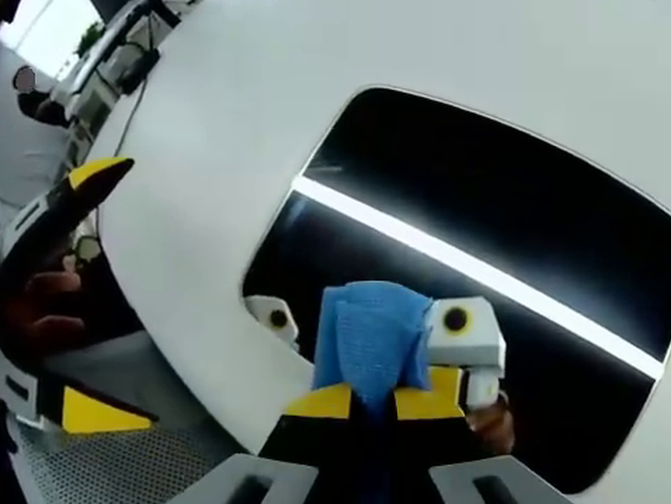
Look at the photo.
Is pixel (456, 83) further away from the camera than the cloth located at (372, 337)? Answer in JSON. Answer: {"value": true}
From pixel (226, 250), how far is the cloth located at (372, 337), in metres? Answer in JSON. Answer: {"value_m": 0.126}
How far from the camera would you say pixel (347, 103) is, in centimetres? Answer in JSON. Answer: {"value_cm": 17.3}
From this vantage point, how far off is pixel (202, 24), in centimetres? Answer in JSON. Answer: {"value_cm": 35.0}
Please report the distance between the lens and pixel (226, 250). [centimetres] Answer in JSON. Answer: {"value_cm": 19.0}
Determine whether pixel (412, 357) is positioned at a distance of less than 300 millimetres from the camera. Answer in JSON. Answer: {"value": true}
